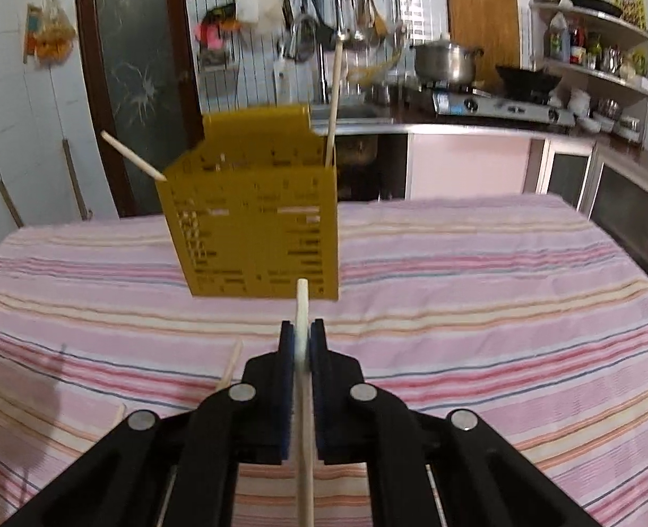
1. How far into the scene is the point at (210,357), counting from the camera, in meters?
About 0.251 meters
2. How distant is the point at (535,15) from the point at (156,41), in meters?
About 1.994 meters
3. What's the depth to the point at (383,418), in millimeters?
About 72 millimeters
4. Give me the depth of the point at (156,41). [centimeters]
About 113.7 centimeters
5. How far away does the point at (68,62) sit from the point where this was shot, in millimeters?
About 1075 millimeters
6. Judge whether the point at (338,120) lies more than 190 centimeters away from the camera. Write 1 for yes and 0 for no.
0
